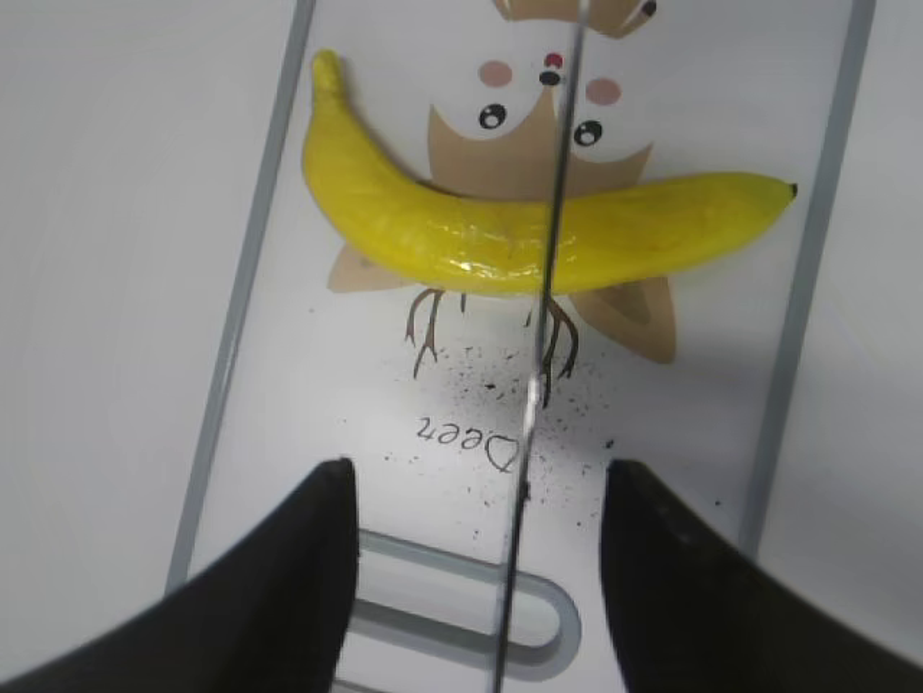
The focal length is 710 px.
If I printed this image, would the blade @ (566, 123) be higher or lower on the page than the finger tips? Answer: higher
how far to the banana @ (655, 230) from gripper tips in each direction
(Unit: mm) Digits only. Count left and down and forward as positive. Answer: -62, -18, +137
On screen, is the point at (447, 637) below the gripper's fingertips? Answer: yes
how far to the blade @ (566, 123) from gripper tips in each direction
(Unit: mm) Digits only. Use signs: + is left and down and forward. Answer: -36, -49, +186
